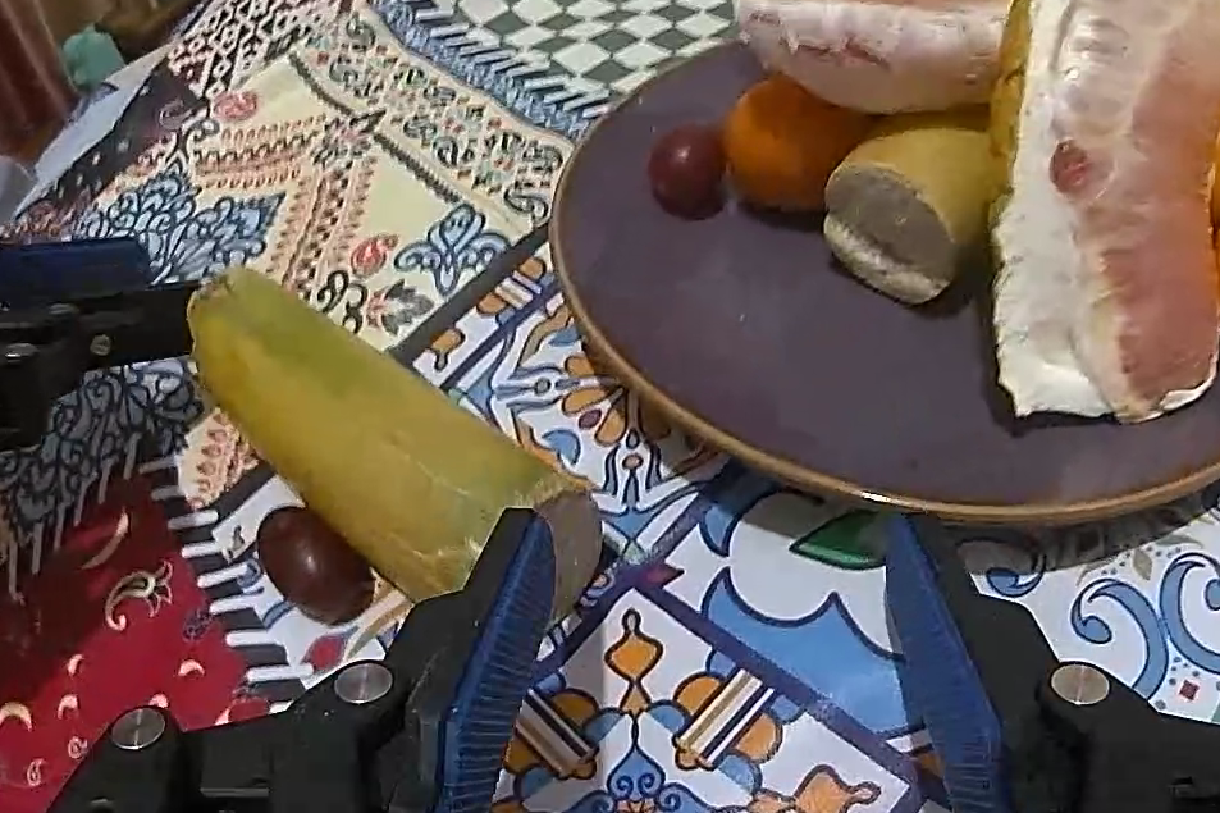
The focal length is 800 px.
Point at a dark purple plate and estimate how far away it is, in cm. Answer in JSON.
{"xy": [734, 320], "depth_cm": 17.5}
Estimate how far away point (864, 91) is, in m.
0.16
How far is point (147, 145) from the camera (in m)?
0.29
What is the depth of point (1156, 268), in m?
0.13
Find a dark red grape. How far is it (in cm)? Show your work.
Position in the image: (684, 170)
Edge pixels: (686, 126), (686, 217)
Size in pixels = 217 - 126 = 91 px
Physical size: about 2.3 cm
Distance from the camera = focal length * physical size / size in pixels = 800 * 2.3 / 91 = 20.2 cm
